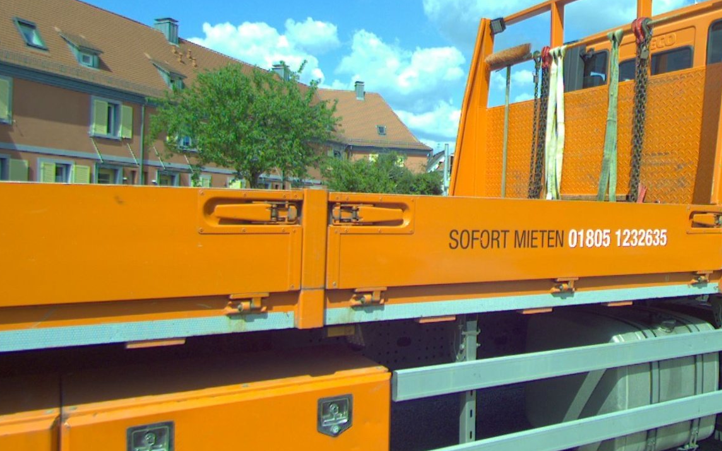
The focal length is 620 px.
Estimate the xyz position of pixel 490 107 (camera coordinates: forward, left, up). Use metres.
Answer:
(5.11, -1.09, 0.95)

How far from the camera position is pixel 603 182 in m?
3.89

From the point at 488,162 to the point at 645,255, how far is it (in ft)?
8.52

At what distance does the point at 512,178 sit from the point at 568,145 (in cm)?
65

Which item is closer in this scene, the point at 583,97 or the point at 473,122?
the point at 583,97

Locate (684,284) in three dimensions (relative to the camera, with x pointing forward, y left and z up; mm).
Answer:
(2868, -1571, -279)

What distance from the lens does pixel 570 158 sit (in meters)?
4.23

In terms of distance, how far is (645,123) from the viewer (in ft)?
11.8

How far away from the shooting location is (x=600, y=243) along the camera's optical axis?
2.50 metres

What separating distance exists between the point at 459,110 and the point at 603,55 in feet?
4.69

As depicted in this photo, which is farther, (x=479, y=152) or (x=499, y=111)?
(x=479, y=152)

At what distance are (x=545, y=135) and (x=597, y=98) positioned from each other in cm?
50

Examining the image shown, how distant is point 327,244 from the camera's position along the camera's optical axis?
6.37ft

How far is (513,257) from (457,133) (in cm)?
297

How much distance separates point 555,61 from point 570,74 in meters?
0.45

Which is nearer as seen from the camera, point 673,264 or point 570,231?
point 570,231

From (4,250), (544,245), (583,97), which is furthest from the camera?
(583,97)

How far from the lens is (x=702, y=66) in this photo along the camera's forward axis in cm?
325

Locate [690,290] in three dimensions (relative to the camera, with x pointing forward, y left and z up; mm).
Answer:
(2811, -1571, -299)

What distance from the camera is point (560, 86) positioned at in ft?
14.9

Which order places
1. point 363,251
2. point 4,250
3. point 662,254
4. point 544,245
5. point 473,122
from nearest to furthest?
point 4,250 < point 363,251 < point 544,245 < point 662,254 < point 473,122

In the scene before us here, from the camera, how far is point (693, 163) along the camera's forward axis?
333 cm

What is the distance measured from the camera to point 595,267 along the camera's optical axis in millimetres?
2491
